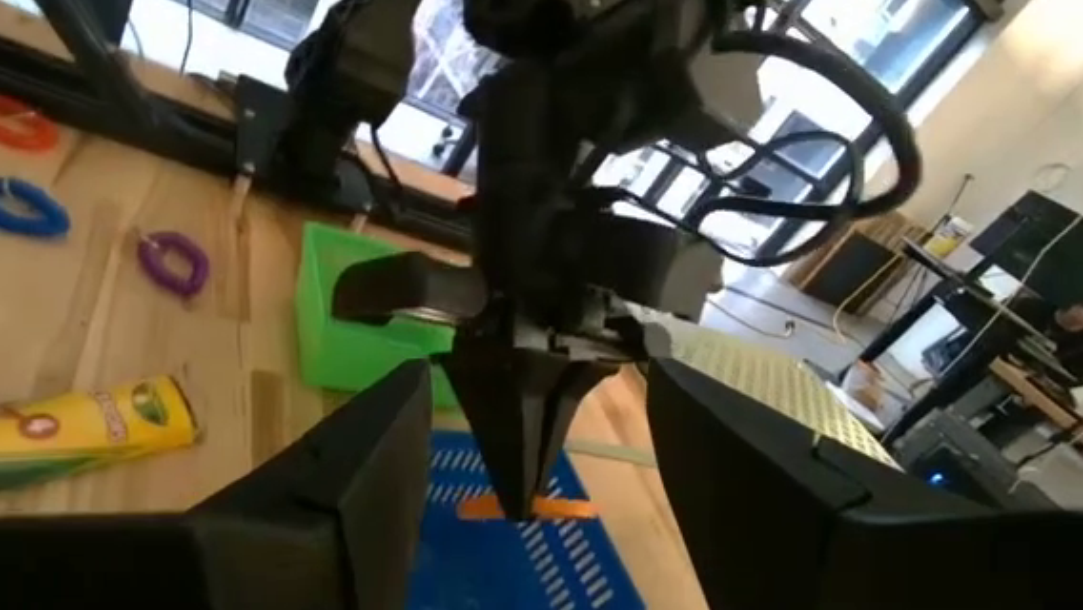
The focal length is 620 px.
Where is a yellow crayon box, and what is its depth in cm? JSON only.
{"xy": [12, 445], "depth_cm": 25.4}
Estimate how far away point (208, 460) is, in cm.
31.3
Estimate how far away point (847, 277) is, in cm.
536.6
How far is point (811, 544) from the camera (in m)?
0.06
